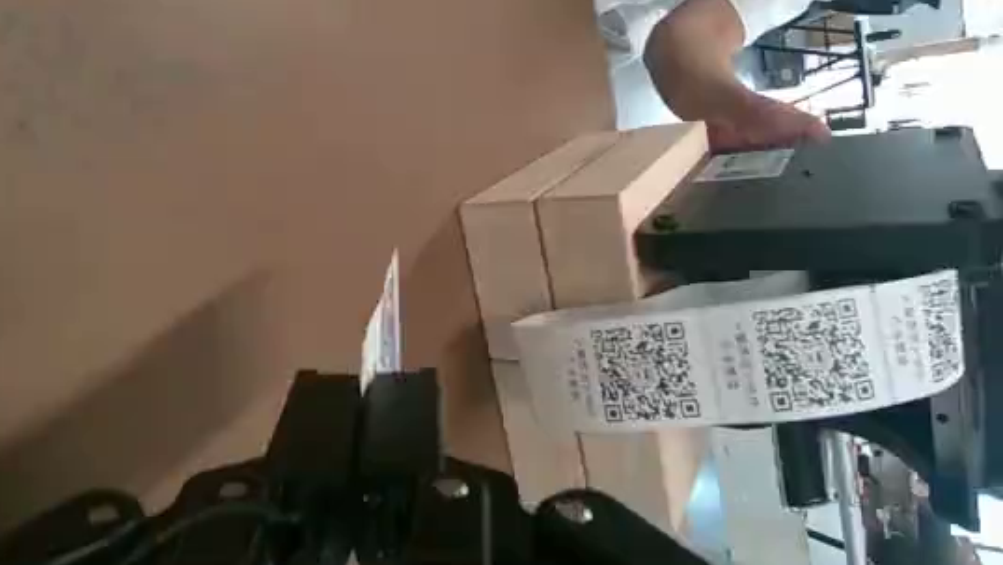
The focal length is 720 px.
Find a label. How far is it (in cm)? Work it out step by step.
Position in the image: (752, 351)
Opposite edges: (526, 373), (960, 330)
Apparent size = sqrt((960 - 526)^2 + (373 - 330)^2) = 436 px
Actual size: about 18.9 cm
Depth = focal length * actual size / apparent size = 720 * 18.9 / 436 = 31.2 cm
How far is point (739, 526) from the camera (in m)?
2.37
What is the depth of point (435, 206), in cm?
40.5
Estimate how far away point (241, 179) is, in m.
0.29
